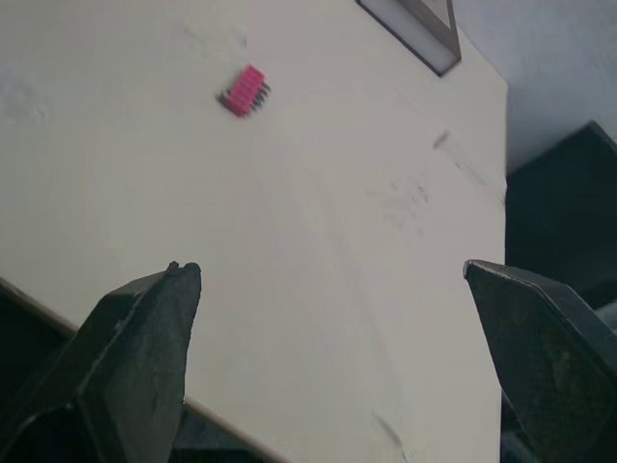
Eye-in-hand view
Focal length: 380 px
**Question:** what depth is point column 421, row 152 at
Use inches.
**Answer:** Point column 421, row 152 sits about 15.6 in away.

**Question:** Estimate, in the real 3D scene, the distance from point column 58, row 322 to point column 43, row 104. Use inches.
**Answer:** Just about 4.3 in.

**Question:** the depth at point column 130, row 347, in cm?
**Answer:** Somewhere near 6.1 cm.

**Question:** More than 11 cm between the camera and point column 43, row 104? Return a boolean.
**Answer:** true

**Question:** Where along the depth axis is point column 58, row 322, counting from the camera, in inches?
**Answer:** Maybe 6.1 in.

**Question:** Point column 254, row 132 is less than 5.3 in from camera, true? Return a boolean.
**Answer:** false

